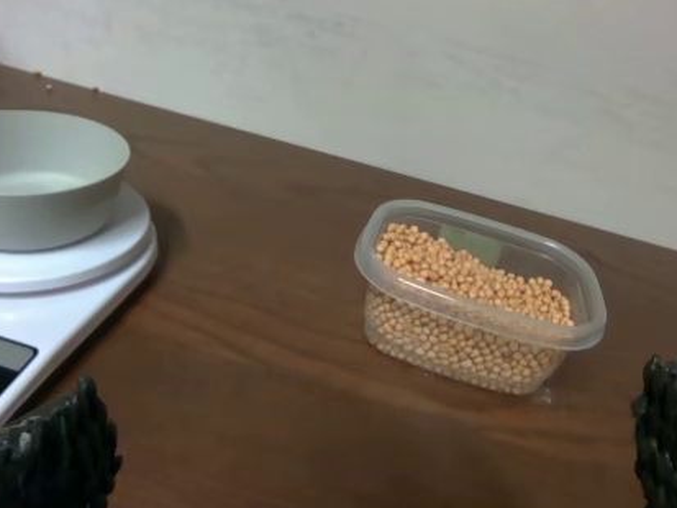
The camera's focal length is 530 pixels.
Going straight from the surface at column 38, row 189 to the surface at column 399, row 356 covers 0.271 m.
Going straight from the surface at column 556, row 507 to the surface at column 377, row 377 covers 0.122 m.
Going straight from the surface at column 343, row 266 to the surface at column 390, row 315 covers 0.110 m.
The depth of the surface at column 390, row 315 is 0.334 m.
